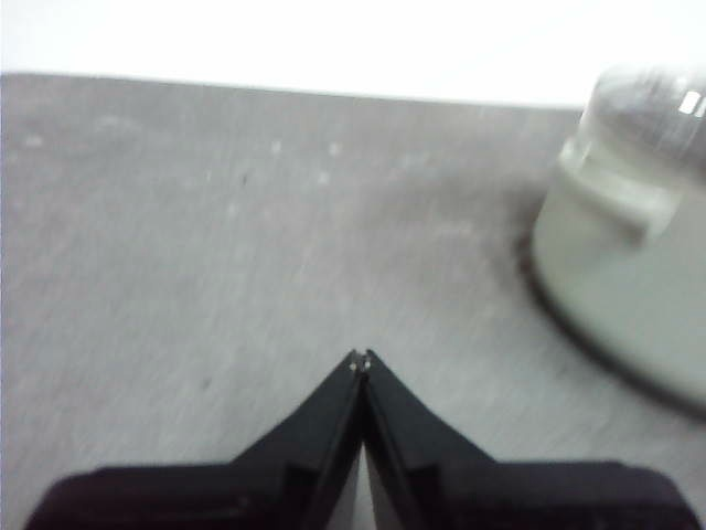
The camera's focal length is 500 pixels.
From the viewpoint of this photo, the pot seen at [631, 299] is 28.7 centimeters away.
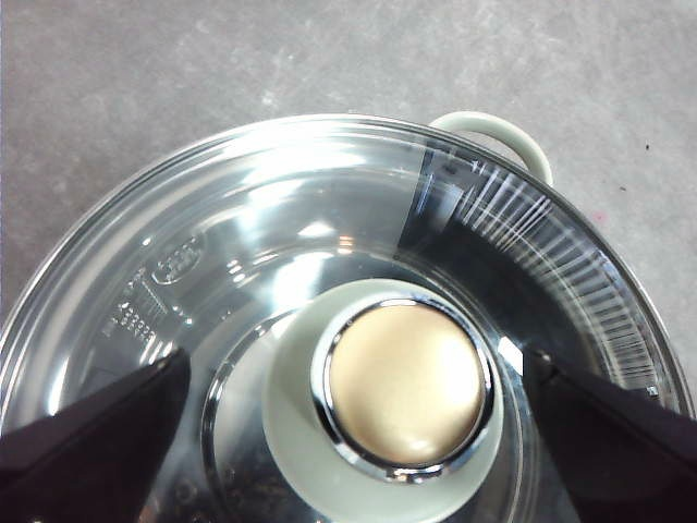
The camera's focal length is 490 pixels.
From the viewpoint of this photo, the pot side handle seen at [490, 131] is 25.2 centimeters away.
